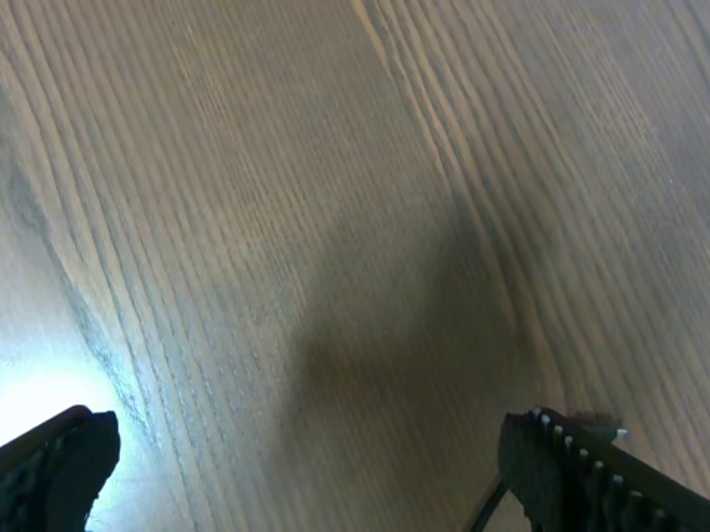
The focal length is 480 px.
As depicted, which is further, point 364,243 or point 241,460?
point 364,243

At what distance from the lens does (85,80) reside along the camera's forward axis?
8.94 inches

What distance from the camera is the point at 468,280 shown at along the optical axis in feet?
0.85

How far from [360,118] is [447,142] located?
0.165 feet

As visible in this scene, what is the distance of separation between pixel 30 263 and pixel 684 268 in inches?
13.71

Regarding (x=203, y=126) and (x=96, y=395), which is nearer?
(x=96, y=395)

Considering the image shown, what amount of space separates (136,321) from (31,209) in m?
0.07

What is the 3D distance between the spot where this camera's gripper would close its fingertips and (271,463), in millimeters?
139

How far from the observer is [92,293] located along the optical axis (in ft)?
0.69

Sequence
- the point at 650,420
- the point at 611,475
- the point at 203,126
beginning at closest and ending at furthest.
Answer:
the point at 611,475, the point at 203,126, the point at 650,420

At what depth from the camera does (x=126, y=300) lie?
215mm

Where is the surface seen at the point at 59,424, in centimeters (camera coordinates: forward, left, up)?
(7.8, 5.1, -2.7)

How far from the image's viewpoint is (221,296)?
0.23 meters

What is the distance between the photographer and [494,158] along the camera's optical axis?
27.5 cm

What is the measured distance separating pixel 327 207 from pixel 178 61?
108 mm

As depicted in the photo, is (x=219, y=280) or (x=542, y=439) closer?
(x=542, y=439)

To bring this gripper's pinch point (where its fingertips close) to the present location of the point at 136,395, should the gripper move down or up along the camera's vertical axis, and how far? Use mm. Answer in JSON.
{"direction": "down", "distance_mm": 25}

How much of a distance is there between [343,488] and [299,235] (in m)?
0.12

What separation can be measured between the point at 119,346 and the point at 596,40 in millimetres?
326

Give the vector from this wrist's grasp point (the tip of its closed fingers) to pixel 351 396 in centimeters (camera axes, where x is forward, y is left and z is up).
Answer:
(13.8, -0.7, -2.9)

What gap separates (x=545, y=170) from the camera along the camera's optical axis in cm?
28.2

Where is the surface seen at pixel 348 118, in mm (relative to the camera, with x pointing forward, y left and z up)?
(258, 4, 79)

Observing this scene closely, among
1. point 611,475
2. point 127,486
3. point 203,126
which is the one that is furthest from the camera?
point 203,126

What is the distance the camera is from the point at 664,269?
0.29 metres

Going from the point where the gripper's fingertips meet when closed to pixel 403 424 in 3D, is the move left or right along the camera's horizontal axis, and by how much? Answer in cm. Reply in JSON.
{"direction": "right", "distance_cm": 3.2}

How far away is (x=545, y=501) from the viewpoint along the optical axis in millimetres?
90

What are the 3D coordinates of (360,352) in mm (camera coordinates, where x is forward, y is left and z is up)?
(237, -2, -43)
